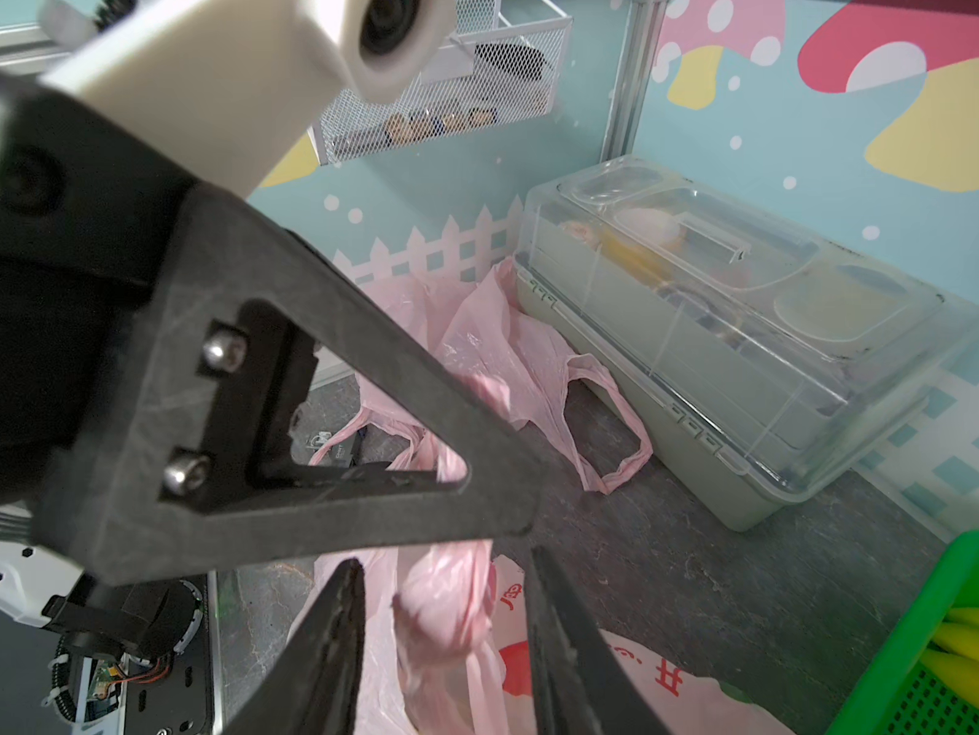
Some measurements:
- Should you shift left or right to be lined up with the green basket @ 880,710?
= right
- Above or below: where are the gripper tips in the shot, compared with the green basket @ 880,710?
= above
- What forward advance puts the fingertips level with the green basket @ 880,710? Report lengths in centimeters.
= 8.9
